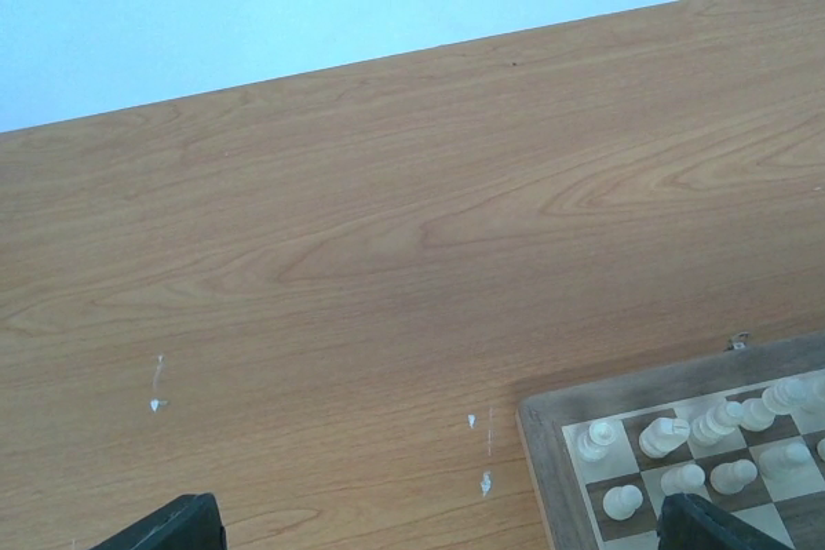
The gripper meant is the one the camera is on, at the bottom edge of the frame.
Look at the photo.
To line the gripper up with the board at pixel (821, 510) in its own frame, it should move 20 centimetres to the right and 13 centimetres down.
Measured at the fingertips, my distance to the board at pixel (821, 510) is 27 centimetres.
